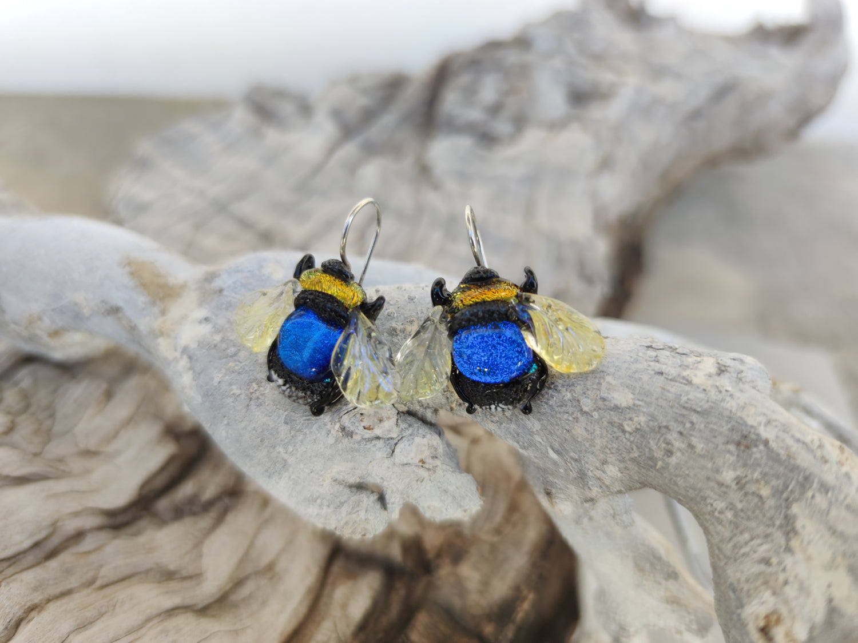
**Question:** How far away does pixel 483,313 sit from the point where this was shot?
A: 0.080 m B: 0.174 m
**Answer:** A

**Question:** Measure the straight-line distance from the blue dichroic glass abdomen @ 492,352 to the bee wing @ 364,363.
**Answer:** 0.016 m.

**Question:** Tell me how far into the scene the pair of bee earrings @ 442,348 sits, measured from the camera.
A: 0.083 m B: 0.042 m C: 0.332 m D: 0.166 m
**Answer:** A

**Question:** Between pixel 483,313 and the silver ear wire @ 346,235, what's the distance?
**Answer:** 0.028 m.

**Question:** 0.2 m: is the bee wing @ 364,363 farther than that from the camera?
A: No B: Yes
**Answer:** A

